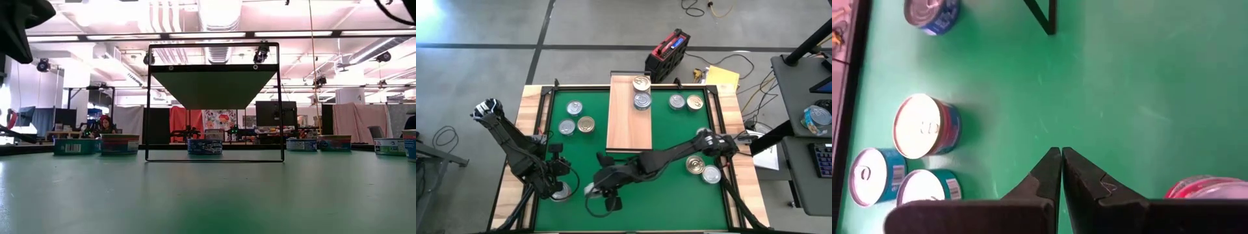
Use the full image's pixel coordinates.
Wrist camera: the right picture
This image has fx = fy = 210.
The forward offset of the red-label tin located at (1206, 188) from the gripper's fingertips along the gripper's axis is 2.8 cm.
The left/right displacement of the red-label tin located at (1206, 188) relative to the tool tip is 10.8 cm right.
